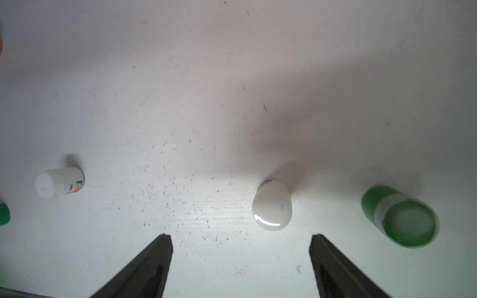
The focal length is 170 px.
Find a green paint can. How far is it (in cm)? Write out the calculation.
Location: (401, 216)
Edges: (387, 236), (411, 196)
Span in the image = sqrt((411 - 387)^2 + (236 - 196)^2) = 47 px
Real span: about 3.1 cm
Distance = focal length * real span / span in the image = 170 * 3.1 / 47 = 11.2 cm
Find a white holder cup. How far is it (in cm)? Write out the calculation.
Location: (57, 182)
Edges: (56, 169), (62, 194)
Span in the image = sqrt((62 - 56)^2 + (194 - 169)^2) = 26 px
Real span: about 3.1 cm
Distance = focal length * real span / span in the image = 170 * 3.1 / 26 = 20.3 cm
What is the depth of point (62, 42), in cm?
22.9
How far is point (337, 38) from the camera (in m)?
0.151
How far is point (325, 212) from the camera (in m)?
0.161
